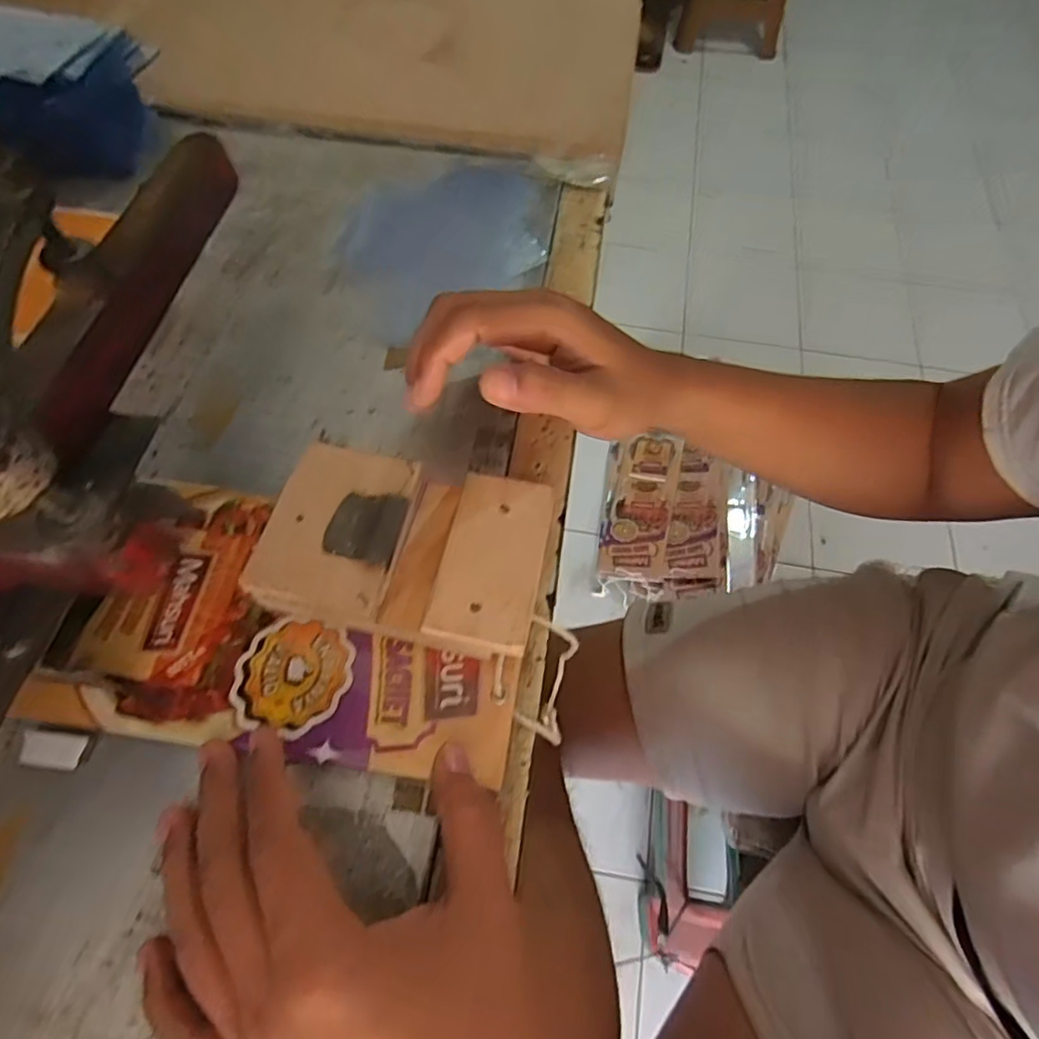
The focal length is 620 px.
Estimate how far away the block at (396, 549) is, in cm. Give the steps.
Opposite edges: (266, 523), (541, 578)
Actual size ≈ 13.5 cm
Apparent size = √((541 − 266)² + (578 − 523)²) = 280 px
Distance from the camera = focal length × actual size / apparent size = 620 × 13.5 / 280 = 29.9 cm
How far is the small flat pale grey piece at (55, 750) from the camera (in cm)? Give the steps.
Opposite edges: (19, 746), (86, 754)
Actual size ≈ 2.9 cm
Apparent size = √((86 − 19)² + (754 − 746)²) = 67 px
Distance from the camera = focal length × actual size / apparent size = 620 × 2.9 / 67 = 26.8 cm
